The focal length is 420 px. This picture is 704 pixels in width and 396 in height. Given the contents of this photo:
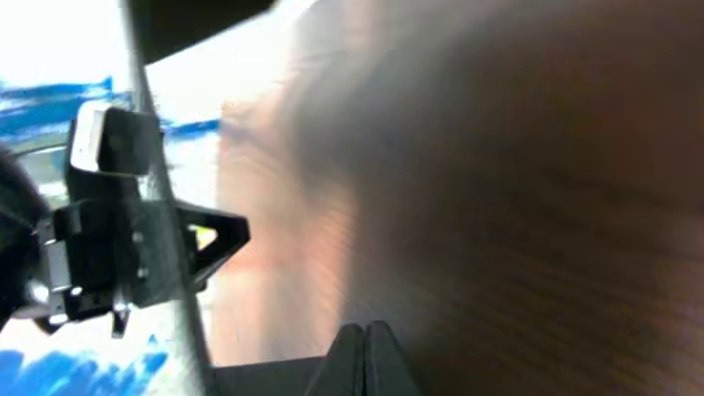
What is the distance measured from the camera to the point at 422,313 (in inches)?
7.76

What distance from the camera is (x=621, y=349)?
11.1 centimetres

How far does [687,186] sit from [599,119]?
0.031m

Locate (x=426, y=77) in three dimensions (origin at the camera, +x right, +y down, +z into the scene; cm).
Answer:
(3.6, -5.8, 20.2)

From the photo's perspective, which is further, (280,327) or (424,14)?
(280,327)

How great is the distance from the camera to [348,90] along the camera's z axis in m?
0.288

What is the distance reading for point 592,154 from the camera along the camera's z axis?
0.121 metres

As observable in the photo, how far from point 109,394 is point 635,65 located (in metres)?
1.108

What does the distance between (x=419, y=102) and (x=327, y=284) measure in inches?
6.26

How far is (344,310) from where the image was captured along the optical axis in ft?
0.912

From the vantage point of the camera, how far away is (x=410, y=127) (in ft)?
0.700

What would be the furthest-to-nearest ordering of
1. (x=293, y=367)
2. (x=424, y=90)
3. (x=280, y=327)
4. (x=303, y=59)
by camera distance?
1. (x=280, y=327)
2. (x=303, y=59)
3. (x=293, y=367)
4. (x=424, y=90)

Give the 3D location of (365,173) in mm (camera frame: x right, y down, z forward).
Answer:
(8, -15, 259)

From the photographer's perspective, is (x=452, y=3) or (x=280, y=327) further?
(x=280, y=327)

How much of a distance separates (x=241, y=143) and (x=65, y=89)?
0.426 m

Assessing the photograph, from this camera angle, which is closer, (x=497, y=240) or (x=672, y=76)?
(x=672, y=76)

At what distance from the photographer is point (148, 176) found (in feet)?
0.911

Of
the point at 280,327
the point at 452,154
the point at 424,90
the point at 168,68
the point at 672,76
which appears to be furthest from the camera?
the point at 168,68

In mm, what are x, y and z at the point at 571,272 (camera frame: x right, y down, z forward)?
(66, 23, 126)

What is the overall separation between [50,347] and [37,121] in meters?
0.457

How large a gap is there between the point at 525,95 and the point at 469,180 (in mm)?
40

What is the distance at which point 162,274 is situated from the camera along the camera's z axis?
0.821 feet

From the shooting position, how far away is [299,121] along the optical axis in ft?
1.268
